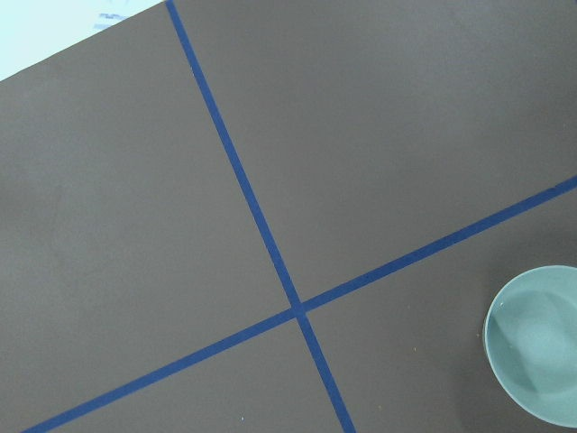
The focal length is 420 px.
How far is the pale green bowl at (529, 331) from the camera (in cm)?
36.7
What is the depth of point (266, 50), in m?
0.476
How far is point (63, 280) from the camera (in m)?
0.442
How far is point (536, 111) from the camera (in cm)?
42.3
